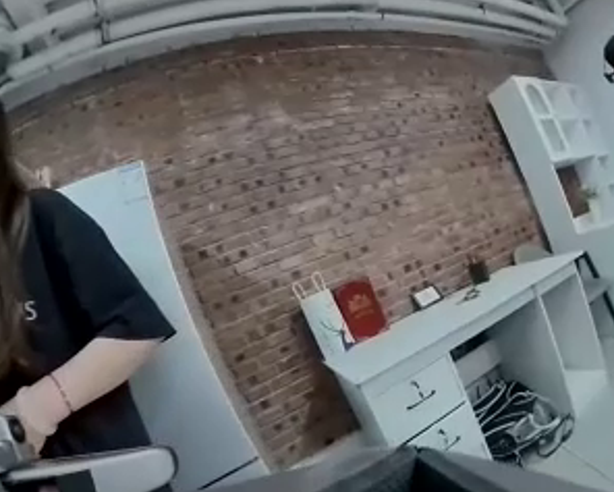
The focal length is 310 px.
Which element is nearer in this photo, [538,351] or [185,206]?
[538,351]

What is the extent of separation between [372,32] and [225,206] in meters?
1.500

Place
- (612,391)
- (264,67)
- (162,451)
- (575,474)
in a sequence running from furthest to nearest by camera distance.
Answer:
(264,67)
(612,391)
(575,474)
(162,451)

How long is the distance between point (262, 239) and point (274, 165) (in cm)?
37.4

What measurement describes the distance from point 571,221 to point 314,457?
2.012 metres

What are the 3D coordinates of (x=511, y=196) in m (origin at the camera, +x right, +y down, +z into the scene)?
(1.322, -0.385, 1.797)

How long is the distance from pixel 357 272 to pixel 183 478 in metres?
1.105

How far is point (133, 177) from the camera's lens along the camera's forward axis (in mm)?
846

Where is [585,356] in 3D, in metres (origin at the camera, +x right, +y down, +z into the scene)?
(1.361, 0.521, 1.073)

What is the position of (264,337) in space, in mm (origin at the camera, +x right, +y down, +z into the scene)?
(-196, 390, 1373)

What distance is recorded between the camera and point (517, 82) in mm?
1649

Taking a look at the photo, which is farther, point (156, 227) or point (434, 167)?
point (434, 167)

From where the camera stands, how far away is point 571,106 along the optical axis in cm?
177.3

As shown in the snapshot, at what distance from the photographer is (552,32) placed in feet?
6.461

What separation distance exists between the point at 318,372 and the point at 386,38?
2.093m

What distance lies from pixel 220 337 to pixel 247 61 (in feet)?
4.659

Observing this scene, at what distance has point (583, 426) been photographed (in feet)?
2.757

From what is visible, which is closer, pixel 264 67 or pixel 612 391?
pixel 612 391

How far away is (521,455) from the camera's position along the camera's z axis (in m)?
0.869

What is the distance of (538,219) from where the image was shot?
5.917ft

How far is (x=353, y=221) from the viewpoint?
61.78 inches

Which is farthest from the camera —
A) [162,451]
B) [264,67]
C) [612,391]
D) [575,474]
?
[264,67]

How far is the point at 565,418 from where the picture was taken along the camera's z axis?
901 millimetres
